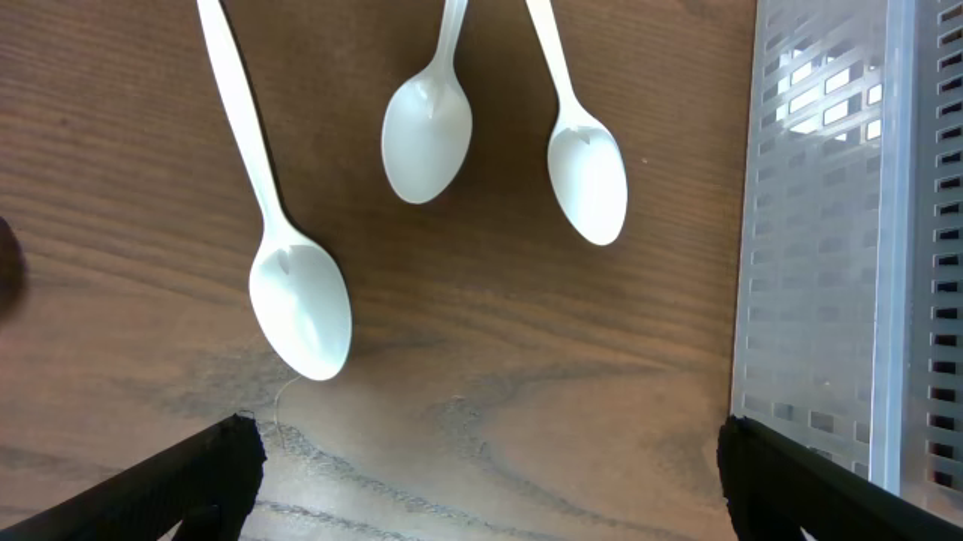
Question: Does the close spoon at (298, 292) lie closer than 60 millimetres to the tips of the claw? True or false?
Answer: false

